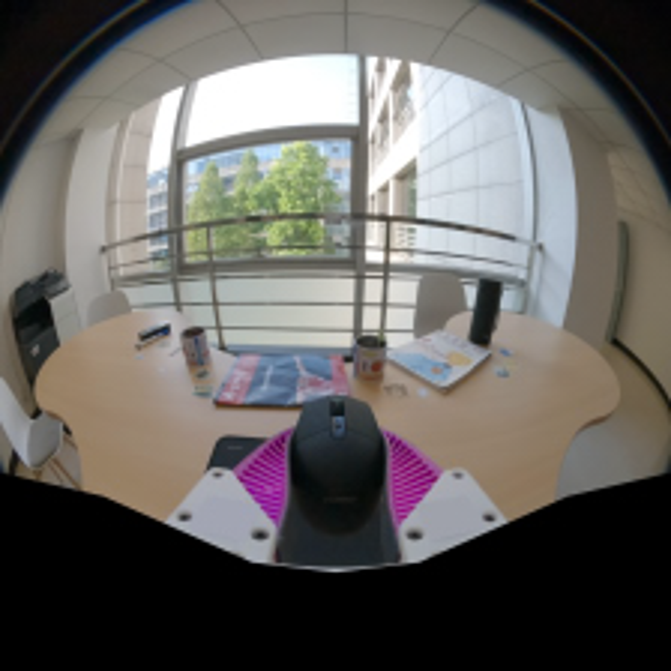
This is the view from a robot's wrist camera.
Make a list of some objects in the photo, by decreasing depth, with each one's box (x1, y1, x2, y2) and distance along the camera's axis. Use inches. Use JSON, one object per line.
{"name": "white chair", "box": [413, 270, 467, 338], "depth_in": 56.6}
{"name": "black cylindrical bottle", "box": [467, 279, 503, 344], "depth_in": 27.2}
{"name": "white book", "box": [386, 330, 491, 389], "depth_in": 25.4}
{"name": "mug", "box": [180, 327, 210, 365], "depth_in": 23.3}
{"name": "blue and red magazine", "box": [213, 353, 347, 407], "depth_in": 22.1}
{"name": "mug", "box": [353, 336, 386, 380], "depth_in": 21.6}

